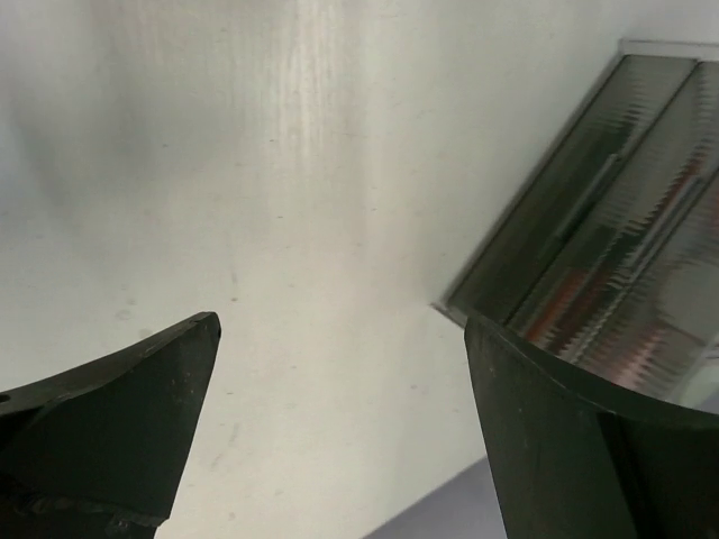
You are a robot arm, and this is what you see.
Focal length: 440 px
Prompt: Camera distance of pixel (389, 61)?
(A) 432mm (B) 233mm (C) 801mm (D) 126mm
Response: (B) 233mm

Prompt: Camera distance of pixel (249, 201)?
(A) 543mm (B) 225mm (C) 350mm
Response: (B) 225mm

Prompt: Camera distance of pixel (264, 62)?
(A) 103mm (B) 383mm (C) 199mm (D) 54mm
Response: (C) 199mm

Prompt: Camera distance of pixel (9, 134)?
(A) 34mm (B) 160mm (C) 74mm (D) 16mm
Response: (B) 160mm

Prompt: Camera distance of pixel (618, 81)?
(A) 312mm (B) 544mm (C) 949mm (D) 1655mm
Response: (A) 312mm

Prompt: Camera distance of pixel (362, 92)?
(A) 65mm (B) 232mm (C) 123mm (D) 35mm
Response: (B) 232mm

